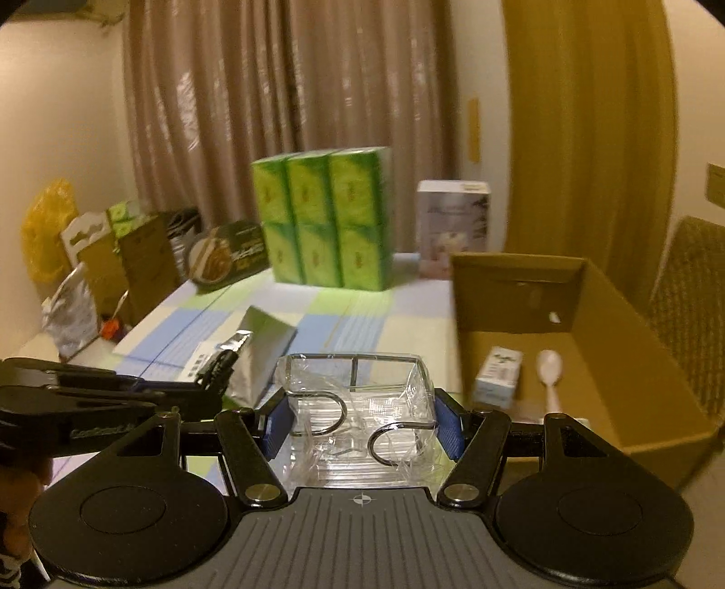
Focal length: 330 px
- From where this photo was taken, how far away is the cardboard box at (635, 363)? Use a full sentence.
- The distance from the camera to the cardboard box at (635, 363) is 27.5 cm.
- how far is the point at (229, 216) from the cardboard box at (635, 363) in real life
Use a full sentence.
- The cardboard box at (635, 363) and the point at (229, 216) sit about 177.2 cm from each other.
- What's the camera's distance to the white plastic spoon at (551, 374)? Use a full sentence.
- Judging by eye, the white plastic spoon at (551, 374) is 38.5 cm from the camera.
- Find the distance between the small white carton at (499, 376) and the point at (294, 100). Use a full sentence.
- The real-world distance between the small white carton at (499, 376) and the point at (294, 100) is approximately 150.7 cm.
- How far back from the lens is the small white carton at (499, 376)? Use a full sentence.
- The small white carton at (499, 376) has a depth from the camera of 32.6 cm.
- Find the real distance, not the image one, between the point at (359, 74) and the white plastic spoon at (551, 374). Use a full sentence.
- distance from the point at (359, 74) to the white plastic spoon at (551, 374) is roughly 144.6 cm
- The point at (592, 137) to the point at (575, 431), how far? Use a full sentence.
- The direct distance between the point at (592, 137) and the point at (575, 431) works out to 80.9 cm.
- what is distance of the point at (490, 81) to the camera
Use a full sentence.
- The distance between the lens and the point at (490, 81) is 69.1 cm.
